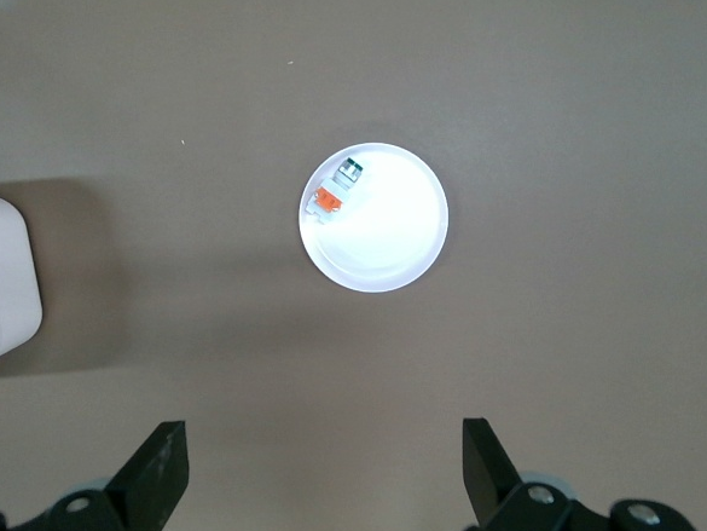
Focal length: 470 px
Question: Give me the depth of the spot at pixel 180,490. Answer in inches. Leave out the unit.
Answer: 5.6

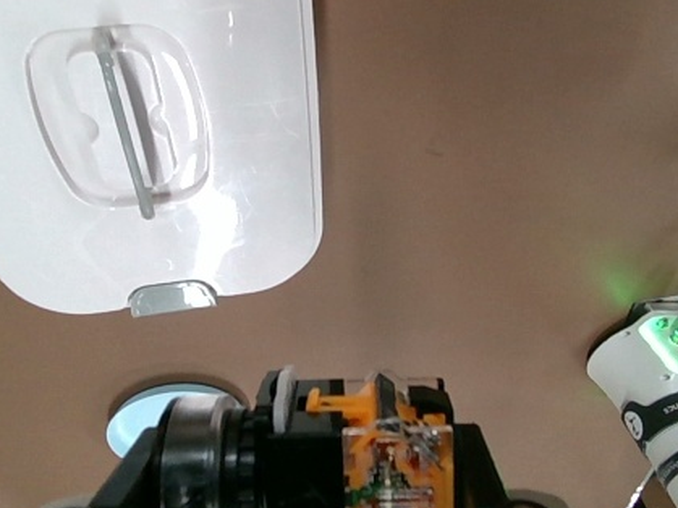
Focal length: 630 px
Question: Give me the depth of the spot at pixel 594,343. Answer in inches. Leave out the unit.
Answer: 35.8

